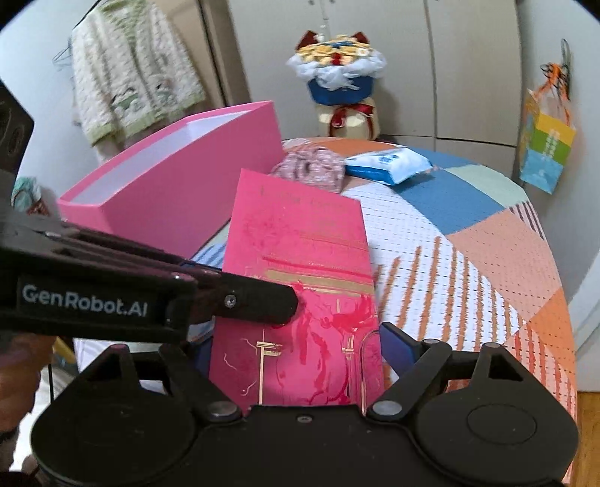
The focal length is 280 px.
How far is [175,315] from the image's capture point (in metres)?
0.07

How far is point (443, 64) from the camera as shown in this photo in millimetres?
679

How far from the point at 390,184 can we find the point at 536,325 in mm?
224

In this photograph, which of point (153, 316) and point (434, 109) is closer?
point (153, 316)

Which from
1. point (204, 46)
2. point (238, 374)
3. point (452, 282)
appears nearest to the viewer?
point (238, 374)

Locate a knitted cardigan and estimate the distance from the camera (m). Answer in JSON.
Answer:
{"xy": [131, 71], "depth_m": 0.723}

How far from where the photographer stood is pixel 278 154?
1.277ft

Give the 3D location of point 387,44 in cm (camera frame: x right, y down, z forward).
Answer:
(28.5, -74.1, 69.4)

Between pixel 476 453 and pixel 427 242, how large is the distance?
232mm

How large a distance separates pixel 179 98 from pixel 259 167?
95.8 centimetres

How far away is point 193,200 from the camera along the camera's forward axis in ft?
0.88

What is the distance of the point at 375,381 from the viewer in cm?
11.9

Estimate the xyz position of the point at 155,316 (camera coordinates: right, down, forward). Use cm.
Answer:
(-4.1, 1.5, 6.9)

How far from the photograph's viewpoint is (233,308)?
4.17 inches

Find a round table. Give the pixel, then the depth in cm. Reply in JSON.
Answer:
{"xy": [488, 240], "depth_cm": 23.8}

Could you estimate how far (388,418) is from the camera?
5.2cm

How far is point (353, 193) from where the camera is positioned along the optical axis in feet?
1.05

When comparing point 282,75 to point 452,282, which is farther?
point 282,75

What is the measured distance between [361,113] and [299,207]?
72.0cm
